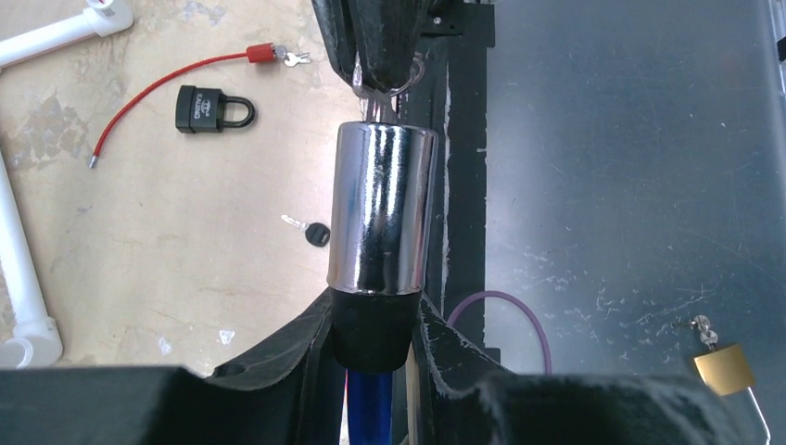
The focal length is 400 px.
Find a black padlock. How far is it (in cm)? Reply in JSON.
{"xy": [200, 108], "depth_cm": 47.3}
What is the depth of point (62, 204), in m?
0.471
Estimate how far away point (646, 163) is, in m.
0.497
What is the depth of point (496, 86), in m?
0.511
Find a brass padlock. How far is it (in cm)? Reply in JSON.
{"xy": [721, 365], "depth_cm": 43.7}
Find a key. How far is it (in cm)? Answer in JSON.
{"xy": [318, 232], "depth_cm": 46.9}
